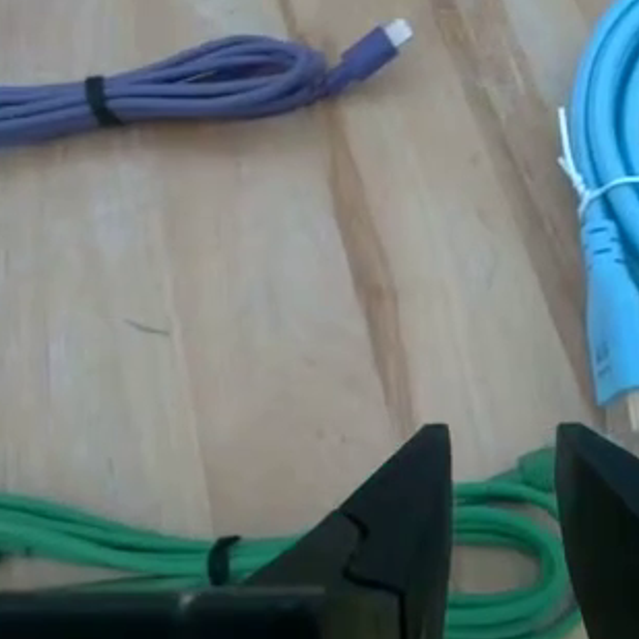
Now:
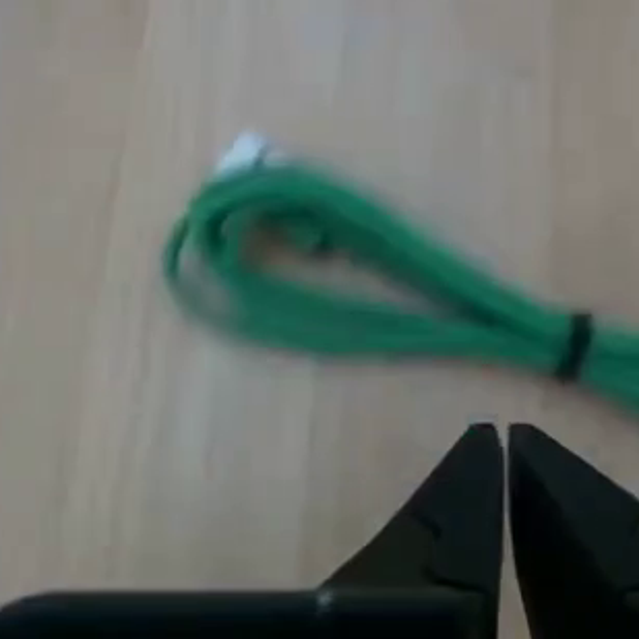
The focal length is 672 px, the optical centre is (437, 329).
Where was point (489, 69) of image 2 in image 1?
[126, 338]
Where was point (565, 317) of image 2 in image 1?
[211, 547]
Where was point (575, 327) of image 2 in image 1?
[219, 555]
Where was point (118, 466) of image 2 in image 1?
out of view
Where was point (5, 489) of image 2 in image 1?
out of view
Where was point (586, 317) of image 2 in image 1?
[229, 541]
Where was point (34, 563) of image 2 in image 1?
out of view
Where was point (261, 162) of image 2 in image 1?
out of view
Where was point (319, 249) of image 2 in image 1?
out of view
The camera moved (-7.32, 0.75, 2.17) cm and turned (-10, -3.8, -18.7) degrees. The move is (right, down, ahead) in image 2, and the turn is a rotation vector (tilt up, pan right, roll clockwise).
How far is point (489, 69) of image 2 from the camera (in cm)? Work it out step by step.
In image 1: (126, 338)
Lens distortion: small
With the camera's turn undone = (126, 338) rotated by (10, 3.8, 18.7) degrees = (203, 130)
Disparity in x = 203 - 489 = -286 px
Pixels from centre = 203 - 437 = -234 px
Depth = (focal length * move right - pixels from centre * move ahead) / disparity = (672 * (-7.32) - (-234) * 2.17) / (-286) = (-4919.04 - (-507.78)) / (-286) = -4411.26 / (-286) = 15.4 cm
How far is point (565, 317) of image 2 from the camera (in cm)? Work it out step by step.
In image 1: (211, 547)
Lens distortion: small
With the camera's turn undone = (211, 547) rotated by (10, 3.8, 18.7) degrees = (229, 350)
Disparity in x = 229 - 565 = -336 px
Pixels from centre = 229 - 437 = -208 px
Depth = (focal length * move right - pixels from centre * move ahead) / disparity = (672 * (-7.32) - (-208) * 2.17) / (-336) = (-4919.04 - (-451.36)) / (-336) = -4467.68 / (-336) = 13.3 cm
